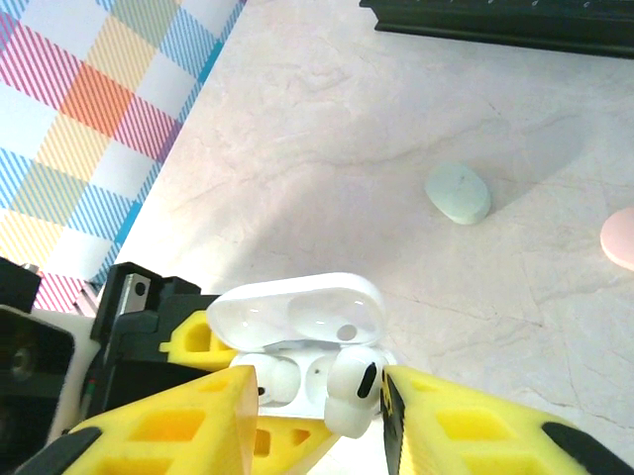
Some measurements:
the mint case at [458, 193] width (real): 42 millimetres
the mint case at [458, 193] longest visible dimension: 61 millimetres
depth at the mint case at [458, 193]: 325 millimetres
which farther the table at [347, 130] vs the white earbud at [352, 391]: the table
